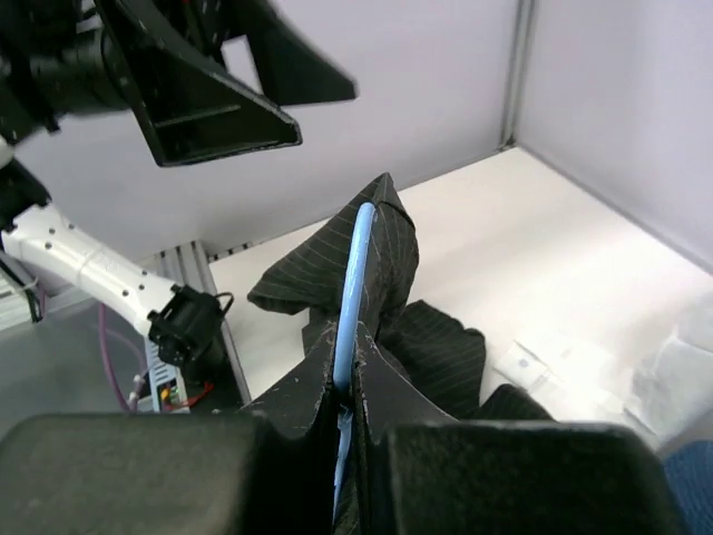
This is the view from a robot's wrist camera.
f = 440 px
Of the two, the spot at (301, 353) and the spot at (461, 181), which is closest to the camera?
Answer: spot at (301, 353)
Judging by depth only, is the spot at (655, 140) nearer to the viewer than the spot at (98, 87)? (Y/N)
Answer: N
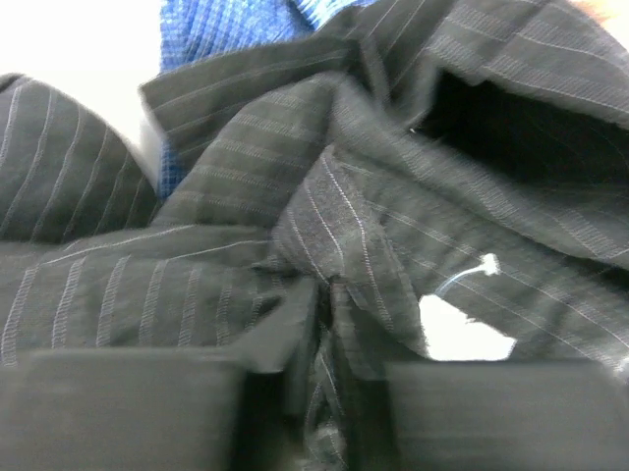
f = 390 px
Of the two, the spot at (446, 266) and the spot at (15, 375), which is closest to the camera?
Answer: spot at (15, 375)
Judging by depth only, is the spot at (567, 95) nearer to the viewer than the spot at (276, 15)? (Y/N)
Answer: Y
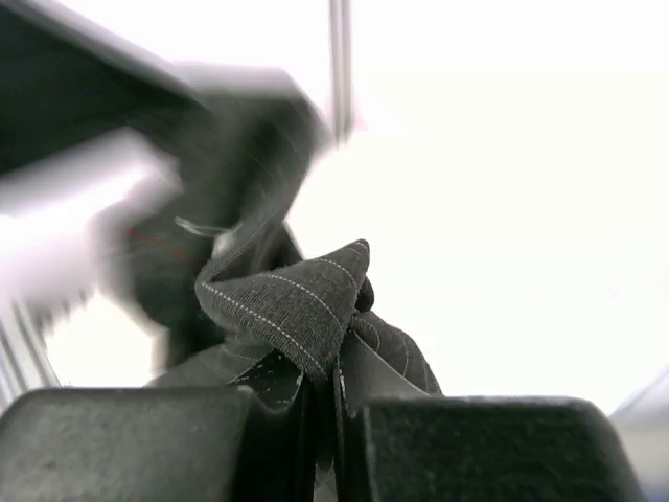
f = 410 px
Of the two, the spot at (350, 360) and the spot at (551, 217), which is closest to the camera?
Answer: spot at (350, 360)
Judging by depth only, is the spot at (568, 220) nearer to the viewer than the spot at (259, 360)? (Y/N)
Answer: N
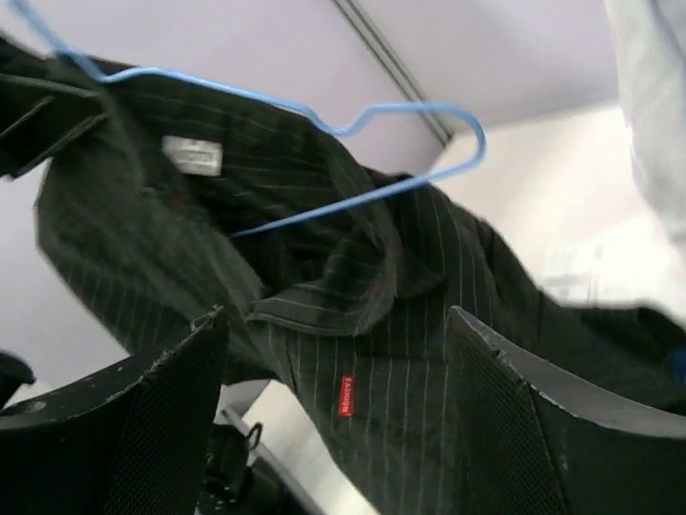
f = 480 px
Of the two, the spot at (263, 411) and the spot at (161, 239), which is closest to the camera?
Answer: spot at (161, 239)
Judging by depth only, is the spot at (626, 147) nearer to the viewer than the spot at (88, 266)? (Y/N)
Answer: N
